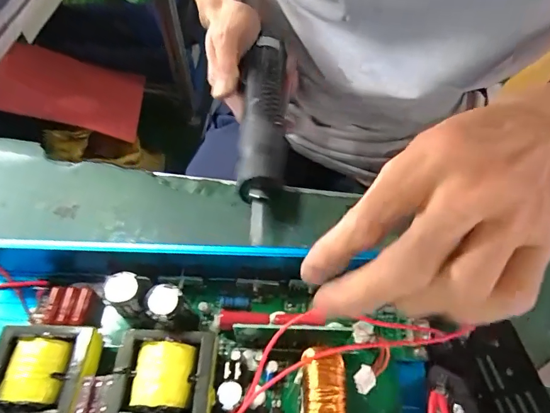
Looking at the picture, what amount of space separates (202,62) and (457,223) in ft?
4.098

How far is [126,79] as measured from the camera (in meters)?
1.181

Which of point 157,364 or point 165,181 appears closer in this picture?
point 157,364

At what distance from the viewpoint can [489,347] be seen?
21.2cm

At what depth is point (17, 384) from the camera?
0.596ft

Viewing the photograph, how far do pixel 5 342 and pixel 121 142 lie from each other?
3.412ft

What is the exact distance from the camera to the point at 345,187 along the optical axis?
48.7cm

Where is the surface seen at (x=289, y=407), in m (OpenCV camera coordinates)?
(0.007, 0.104, 0.205)

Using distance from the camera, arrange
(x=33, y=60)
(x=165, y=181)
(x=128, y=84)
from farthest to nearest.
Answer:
(x=128, y=84) > (x=33, y=60) > (x=165, y=181)

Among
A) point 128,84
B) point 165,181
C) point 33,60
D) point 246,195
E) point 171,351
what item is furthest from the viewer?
point 128,84

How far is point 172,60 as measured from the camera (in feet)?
3.530

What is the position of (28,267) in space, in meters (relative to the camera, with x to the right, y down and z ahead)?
(-0.147, 0.037, 0.235)

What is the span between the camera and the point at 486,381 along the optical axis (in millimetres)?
209

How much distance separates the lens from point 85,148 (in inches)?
41.79

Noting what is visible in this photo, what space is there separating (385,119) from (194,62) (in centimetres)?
96.3

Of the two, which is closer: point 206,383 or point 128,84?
point 206,383

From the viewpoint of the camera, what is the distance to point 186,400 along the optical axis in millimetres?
182

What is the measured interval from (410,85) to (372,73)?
0.036 m

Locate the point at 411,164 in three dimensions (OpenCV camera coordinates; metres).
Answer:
(0.058, -0.018, 0.167)

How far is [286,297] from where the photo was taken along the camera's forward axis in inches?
9.25

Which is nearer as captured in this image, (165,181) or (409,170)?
(409,170)

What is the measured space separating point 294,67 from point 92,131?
2.891 feet

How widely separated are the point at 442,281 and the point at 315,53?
12.17 inches
